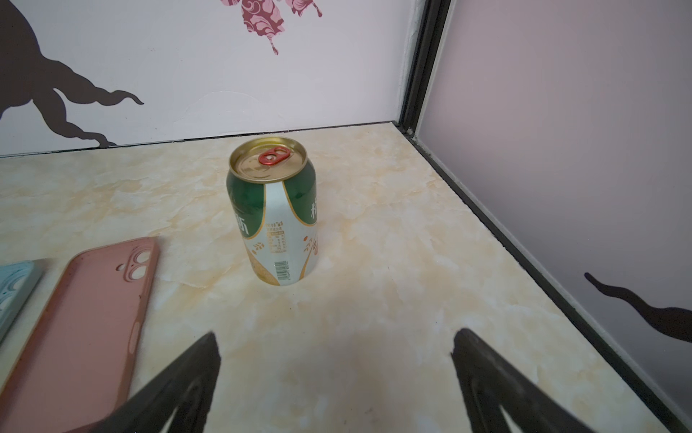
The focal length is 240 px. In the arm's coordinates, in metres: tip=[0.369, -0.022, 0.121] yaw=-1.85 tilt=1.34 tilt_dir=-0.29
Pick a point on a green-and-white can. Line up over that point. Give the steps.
Green-and-white can: pixel (274, 221)
Where the gripper would land: (334, 418)
Gap right in the image ≈ -0.044 m
Gap up in the image ≈ 0.083 m
Image right, in the arm's axes = (cos(yaw), sin(yaw)) = (cos(-1.85), sin(-1.85)) = (-0.276, -0.961)
Image up, in the arm's axes = (-sin(yaw), cos(yaw)) = (0.961, -0.276)
Move = gap right · image right + gap up · image up = -0.044 · (-0.276, -0.961) + 0.083 · (0.961, -0.276) = (0.092, 0.019) m
New position = tip + move = (0.369, -0.022) + (0.092, 0.019) = (0.461, -0.003) m
Distance to move = √(0.092² + 0.019²) = 0.094 m
Already lined up (within 0.02 m)? 0.094 ≥ 0.02, so no
